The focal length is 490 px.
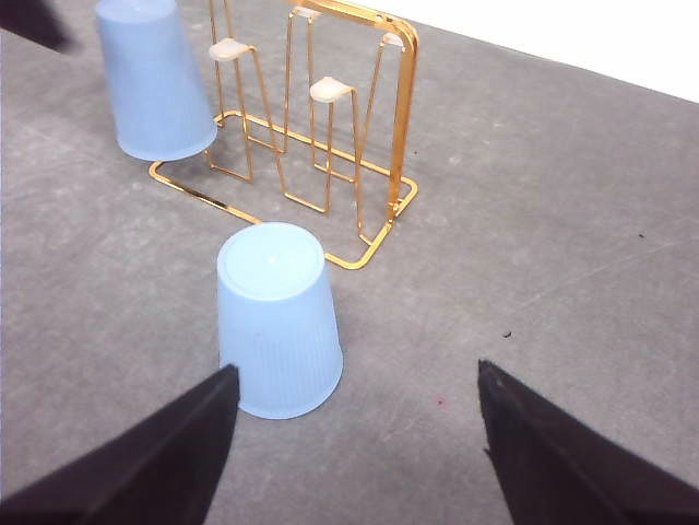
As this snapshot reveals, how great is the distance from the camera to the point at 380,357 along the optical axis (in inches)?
13.73

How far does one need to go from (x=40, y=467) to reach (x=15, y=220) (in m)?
0.22

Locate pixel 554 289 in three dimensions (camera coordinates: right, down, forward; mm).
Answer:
(157, 23, 399)

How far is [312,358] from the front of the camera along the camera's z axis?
0.29 meters

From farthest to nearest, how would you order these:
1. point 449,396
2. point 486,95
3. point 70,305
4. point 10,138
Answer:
point 486,95, point 10,138, point 70,305, point 449,396

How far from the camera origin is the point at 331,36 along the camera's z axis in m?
0.67

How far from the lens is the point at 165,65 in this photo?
36.4cm

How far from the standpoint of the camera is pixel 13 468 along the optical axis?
285 mm

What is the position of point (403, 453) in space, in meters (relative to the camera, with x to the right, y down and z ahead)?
(0.028, 0.119, 0.306)

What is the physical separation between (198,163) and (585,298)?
1.205ft

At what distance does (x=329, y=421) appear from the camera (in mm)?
316

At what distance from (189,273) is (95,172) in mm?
162

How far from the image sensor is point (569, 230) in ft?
1.46

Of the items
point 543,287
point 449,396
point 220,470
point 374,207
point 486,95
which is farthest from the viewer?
point 486,95

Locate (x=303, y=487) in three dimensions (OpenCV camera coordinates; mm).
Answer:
(-32, 132, 289)

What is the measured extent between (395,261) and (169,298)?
179mm

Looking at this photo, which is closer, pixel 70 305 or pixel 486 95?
pixel 70 305

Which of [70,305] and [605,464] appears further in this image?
[70,305]

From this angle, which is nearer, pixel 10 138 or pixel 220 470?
pixel 220 470

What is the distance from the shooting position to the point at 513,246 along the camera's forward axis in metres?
0.43

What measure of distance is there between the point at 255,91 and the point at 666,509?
1.884 ft

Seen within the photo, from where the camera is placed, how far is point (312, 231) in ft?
1.40

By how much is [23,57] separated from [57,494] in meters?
0.69
